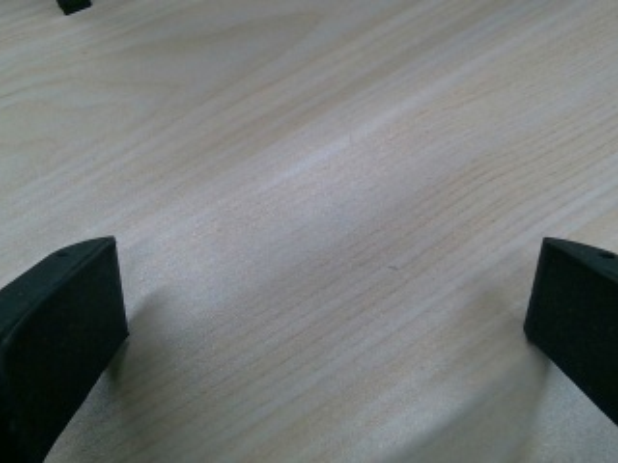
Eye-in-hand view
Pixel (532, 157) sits 14 centimeters from the camera.
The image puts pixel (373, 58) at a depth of 16 centimeters.
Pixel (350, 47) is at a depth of 16 centimeters.
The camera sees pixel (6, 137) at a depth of 14 centimeters.
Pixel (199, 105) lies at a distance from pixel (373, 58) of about 7 centimeters.
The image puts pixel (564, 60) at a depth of 16 centimeters.
